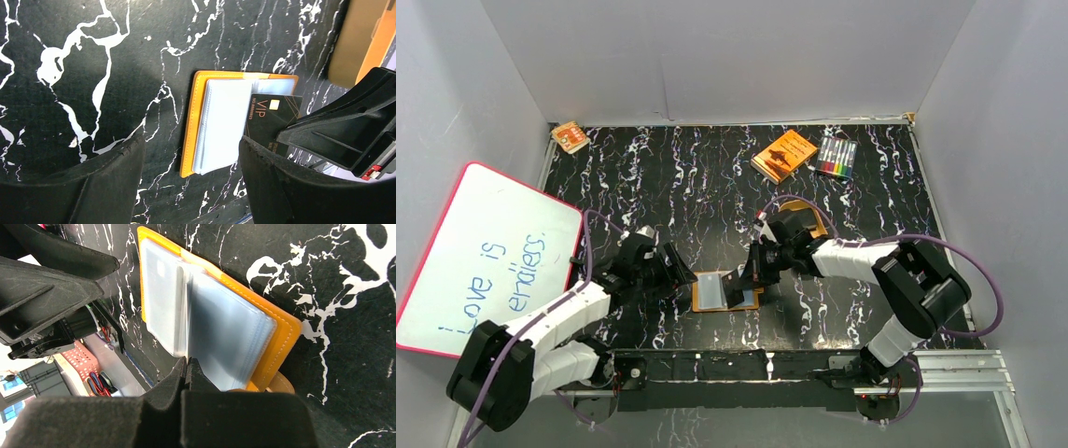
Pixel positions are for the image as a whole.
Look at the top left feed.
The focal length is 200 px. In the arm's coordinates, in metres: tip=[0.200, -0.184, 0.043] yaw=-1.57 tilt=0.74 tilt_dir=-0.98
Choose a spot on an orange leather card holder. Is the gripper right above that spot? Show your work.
Orange leather card holder: pixel (190, 126)
Where the gripper would land: (170, 122)
Offset right in the picture ≈ 0.016 m
Offset up in the picture ≈ -0.007 m
Picture right, in the arm's axes = (cos(yaw), sin(yaw)) = (cos(-1.57), sin(-1.57)) = (0.001, -1.000)
Picture up, in the arm's axes = (-sin(yaw), cos(yaw)) = (1.000, 0.001)
Move = offset right × picture right + offset up × picture up = 0.016 × (0.001, -1.000) + (-0.007) × (1.000, 0.001) = (-0.007, -0.016) m
Goal = tip + move = (0.200, -0.184) + (-0.007, -0.016) = (0.193, -0.200) m
Length of the move = √((-0.007)² + (-0.016)²) = 0.017 m
Lined up (within 0.02 m)? 0.017 < 0.02, so yes
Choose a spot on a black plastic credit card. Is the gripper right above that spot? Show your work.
Black plastic credit card: pixel (271, 122)
Where the gripper would land: (170, 122)
Offset right in the picture ≈ 0.105 m
Offset up in the picture ≈ -0.024 m
Picture right, in the arm's axes = (cos(yaw), sin(yaw)) = (cos(-1.57), sin(-1.57)) = (0.001, -1.000)
Picture up, in the arm's axes = (-sin(yaw), cos(yaw)) = (1.000, 0.001)
Move = offset right × picture right + offset up × picture up = 0.105 × (0.001, -1.000) + (-0.024) × (1.000, 0.001) = (-0.024, -0.105) m
Goal = tip + move = (0.200, -0.184) + (-0.024, -0.105) = (0.176, -0.289) m
Length of the move = √((-0.024)² + (-0.105)²) = 0.108 m
Lined up (within 0.02 m)? 0.108 ≥ 0.02, so no
